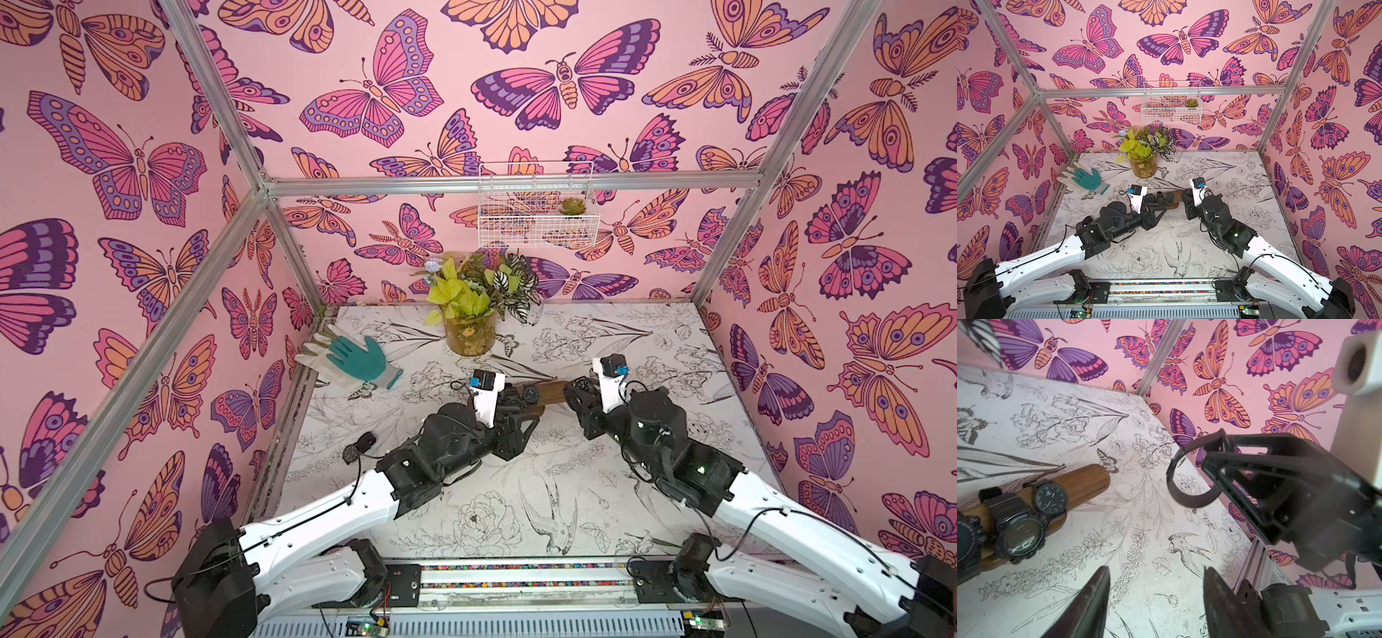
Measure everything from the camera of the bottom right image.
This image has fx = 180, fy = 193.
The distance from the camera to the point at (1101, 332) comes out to 518 mm.
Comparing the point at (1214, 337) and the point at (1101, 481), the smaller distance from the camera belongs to the point at (1101, 481).
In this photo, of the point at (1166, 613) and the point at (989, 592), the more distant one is the point at (1166, 613).
